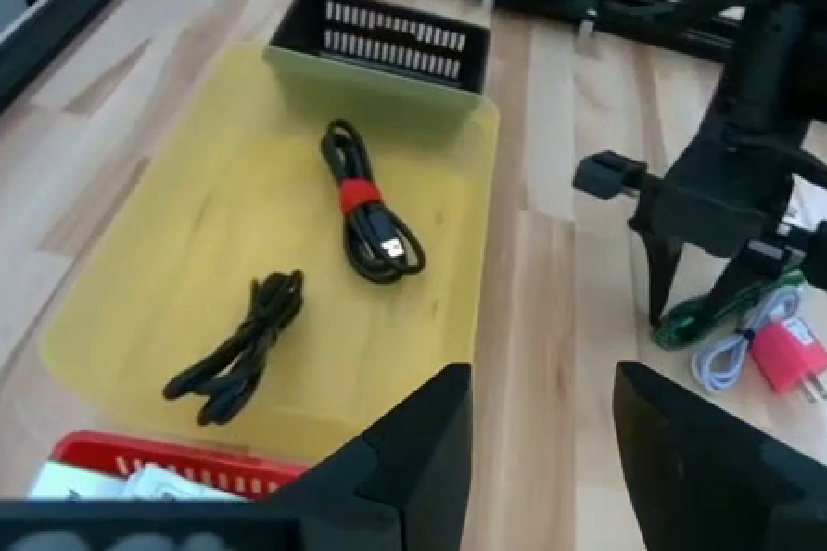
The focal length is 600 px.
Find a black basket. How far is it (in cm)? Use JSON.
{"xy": [340, 26], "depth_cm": 49.6}
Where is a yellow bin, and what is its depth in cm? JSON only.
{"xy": [229, 216], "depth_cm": 39.1}
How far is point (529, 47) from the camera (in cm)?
59.8
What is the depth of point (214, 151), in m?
0.411
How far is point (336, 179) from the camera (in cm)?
40.2
